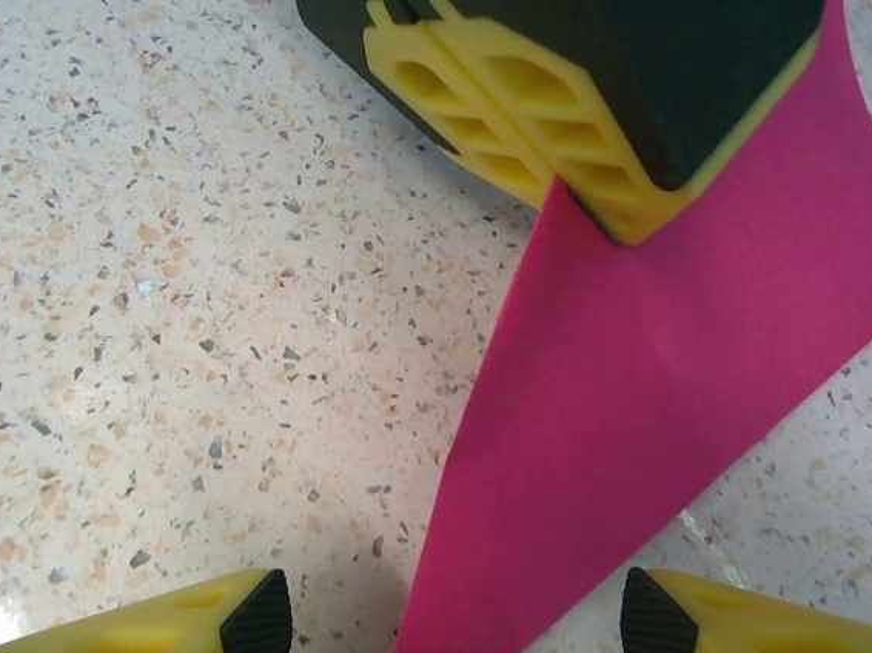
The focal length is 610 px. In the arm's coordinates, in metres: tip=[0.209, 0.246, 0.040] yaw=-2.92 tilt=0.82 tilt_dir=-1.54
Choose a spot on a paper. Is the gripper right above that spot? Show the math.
Paper: at (638, 368)
Where the gripper would land: (430, 598)
Offset right in the picture ~ 0.046 m
Offset up in the picture ~ 0.048 m
Picture right, in the arm's axes = (cos(yaw), sin(yaw)) = (cos(-2.92), sin(-2.92)) = (-0.976, -0.220)
Picture up, in the arm's axes = (-sin(yaw), cos(yaw)) = (0.220, -0.976)
Move = offset right * picture right + offset up * picture up = 0.046 * (-0.976, -0.220) + 0.048 * (0.220, -0.976) = (-0.034, -0.057) m
Goal = tip + move = (0.209, 0.246) + (-0.034, -0.057) = (0.175, 0.189) m
Length of the move = sqrt((-0.034)**2 + (-0.057)**2) = 0.066 m
Lined up (within 0.02 m)? 0.066 >= 0.02, so no
